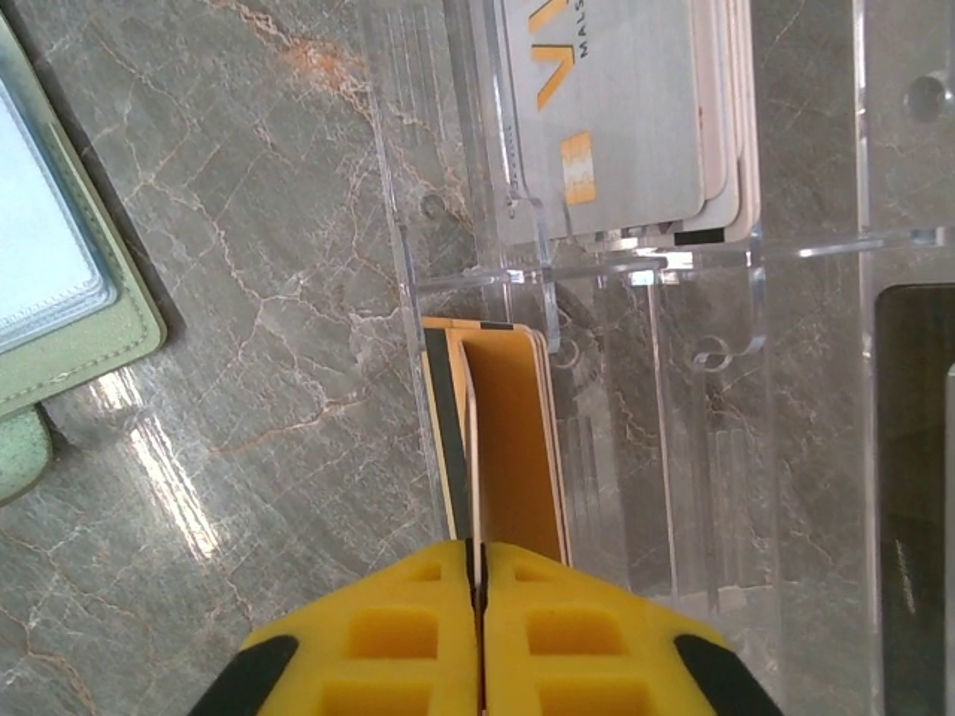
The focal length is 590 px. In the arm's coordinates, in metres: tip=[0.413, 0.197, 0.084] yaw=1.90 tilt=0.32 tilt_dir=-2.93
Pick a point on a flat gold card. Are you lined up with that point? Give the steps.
Flat gold card: pixel (514, 449)
Where the gripper would land: (481, 519)
Error right in the image ~ 0.005 m
Error up in the image ~ 0.016 m
Image right, in the arm's axes = (cos(yaw), sin(yaw)) = (cos(1.90), sin(1.90)) = (-0.323, 0.946)
Image up, in the arm's axes = (-sin(yaw), cos(yaw)) = (-0.946, -0.323)
Move = error right * image right + error up * image up = 0.005 * (-0.323, 0.946) + 0.016 * (-0.946, -0.323) = (-0.017, 0.000) m
Goal = tip + move = (0.413, 0.197) + (-0.017, 0.000) = (0.396, 0.197) m
Distance to move = sqrt((-0.017)**2 + 0.000**2) = 0.017 m
Lined up (within 0.02 m)? 0.017 < 0.02, so yes
